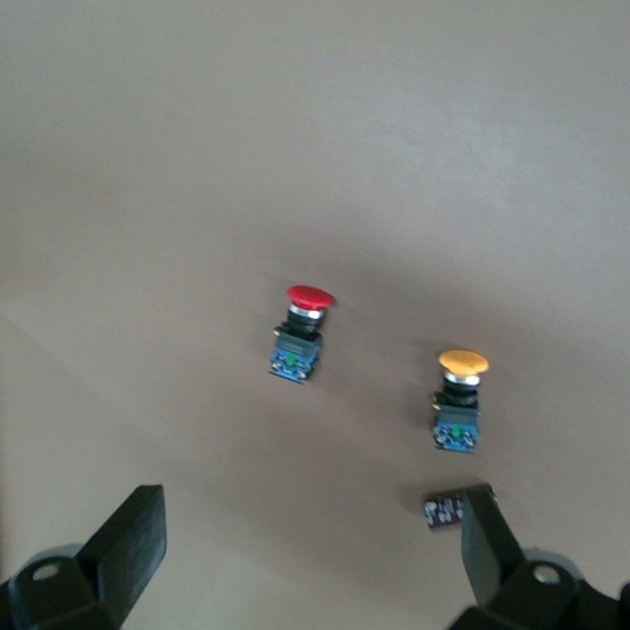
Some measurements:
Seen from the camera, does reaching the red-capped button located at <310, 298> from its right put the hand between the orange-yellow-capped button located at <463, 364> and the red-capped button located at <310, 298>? yes
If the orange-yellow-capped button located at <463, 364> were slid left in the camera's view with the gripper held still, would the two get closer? yes
